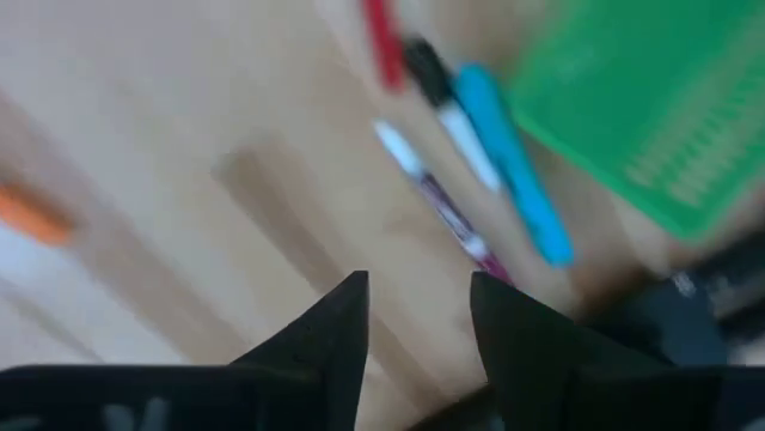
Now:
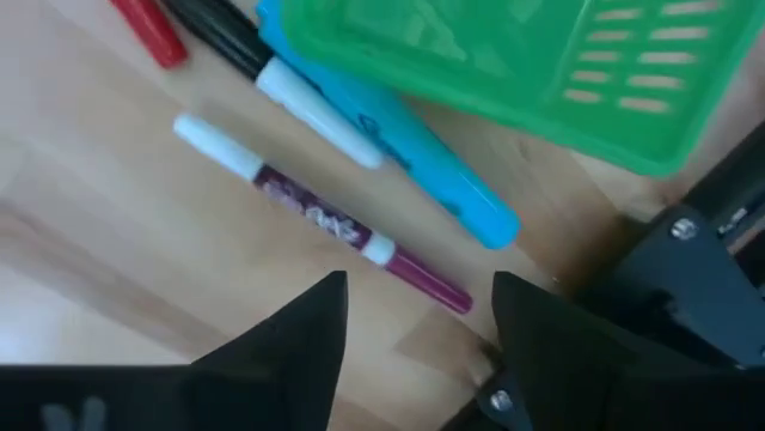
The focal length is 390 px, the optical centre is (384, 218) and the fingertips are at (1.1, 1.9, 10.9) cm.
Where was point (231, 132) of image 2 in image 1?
[409, 142]
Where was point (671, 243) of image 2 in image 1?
[672, 294]
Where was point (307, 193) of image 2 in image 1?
[445, 195]
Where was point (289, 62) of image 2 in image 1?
[471, 114]
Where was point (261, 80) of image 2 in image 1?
[445, 117]
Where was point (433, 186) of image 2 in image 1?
[527, 211]
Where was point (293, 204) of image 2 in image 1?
[435, 200]
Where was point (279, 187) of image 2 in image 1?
[430, 187]
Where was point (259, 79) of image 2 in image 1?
[444, 115]
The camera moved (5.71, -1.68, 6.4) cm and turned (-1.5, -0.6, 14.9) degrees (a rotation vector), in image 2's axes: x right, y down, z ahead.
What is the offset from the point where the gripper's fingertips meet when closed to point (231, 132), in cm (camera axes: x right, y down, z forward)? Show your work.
Same point in image 1: (409, 142)
Lens distortion: small
Without the rotation = (409, 142) rotated by (1.5, 0.6, -14.9) degrees = (391, 127)
Shift in x = 391 − 231 = 160 px
Pixels from centre = 391 − 384 = 7 px
Depth = (focal length × move right − pixels from centre × move ahead) ÷ shift = (390 × 5.71 − 7 × 6.4) ÷ 160 = (2226.9 − 44.8) ÷ 160 = 2182.1 ÷ 160 = 13.6 cm
Right of the camera = (x − centre x) × depth ÷ focal length = (231 − 384) × 13.6 ÷ 390 = -5.3 cm
Down from the camera = (y − centre y) × depth ÷ focal length = (132 − 218) × 13.6 ÷ 390 = -3.0 cm
Offset = (right, down, depth) − fingertips = (-5.3, -3.0, 13.6) − (1.1, 1.9, 10.9) = (-6.4, -4.9, 2.7) cm
Between the fingers? no
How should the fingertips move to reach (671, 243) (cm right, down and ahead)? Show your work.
Same point in image 1: (672, 294)
Lens distortion: small
Without the rotation = (672, 294) rotated by (1.5, 0.6, -14.9) degrees = (686, 207)
Shift in y = 207 − 243 = -36 px
Pixels from centre = 207 − 218 = -11 px
Depth = (focal length × move down − pixels from centre × move ahead) ÷ shift = (390 × (-1.68) − (-11) × 6.4) ÷ (-36) = (-655.2 − (-70.4)) ÷ (-36) = -584.8 ÷ (-36) = 16.2 cm
Right of the camera ≈ 12.1 cm
Down from the camera ≈ 1.1 cm
Offset = (right, down, depth) − fingertips = (12.1, 1.1, 16.2) − (1.1, 1.9, 10.9) = (11.0, -0.8, 5.3) cm
Between the fingers? no
